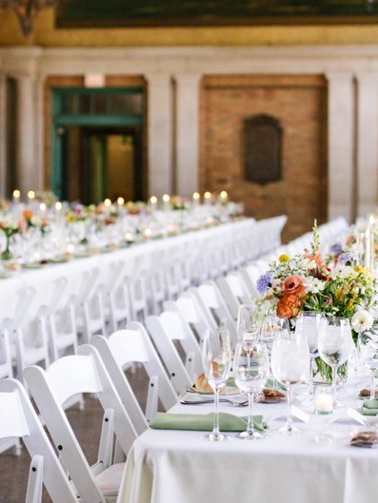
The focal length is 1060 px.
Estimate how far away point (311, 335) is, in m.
3.59
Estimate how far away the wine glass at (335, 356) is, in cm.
309.4
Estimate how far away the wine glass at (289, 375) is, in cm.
289.5
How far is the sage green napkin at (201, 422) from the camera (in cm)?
289.8
